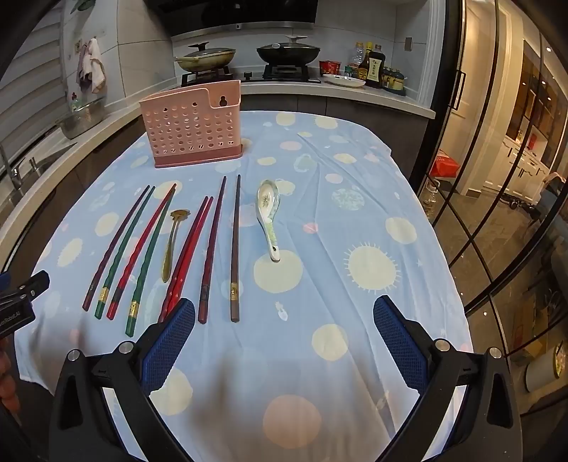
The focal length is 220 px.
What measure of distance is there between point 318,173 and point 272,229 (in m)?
0.155

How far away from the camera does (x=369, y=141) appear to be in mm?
491

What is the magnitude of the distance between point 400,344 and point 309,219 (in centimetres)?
21.9

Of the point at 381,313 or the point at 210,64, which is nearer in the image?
the point at 381,313

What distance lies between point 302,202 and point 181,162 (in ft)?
0.834

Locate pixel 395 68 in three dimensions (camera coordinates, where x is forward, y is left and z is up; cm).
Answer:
(93.9, -69.2, 107.1)

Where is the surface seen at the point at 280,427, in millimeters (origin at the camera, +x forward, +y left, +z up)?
(127, 4, -149)

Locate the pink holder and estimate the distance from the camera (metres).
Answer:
[192,132], 0.335 metres

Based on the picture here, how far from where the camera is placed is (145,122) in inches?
11.93

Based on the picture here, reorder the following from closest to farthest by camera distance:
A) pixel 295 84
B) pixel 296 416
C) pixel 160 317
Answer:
pixel 296 416, pixel 160 317, pixel 295 84

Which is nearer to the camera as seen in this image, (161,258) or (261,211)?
(161,258)

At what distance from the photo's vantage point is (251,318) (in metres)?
0.193

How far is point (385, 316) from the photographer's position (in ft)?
0.321

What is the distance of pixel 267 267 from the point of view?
0.233 m

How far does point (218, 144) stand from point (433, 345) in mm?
413

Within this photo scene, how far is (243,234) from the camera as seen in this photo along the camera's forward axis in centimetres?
26.3

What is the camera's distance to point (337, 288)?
8.58 inches

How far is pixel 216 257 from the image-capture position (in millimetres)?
238
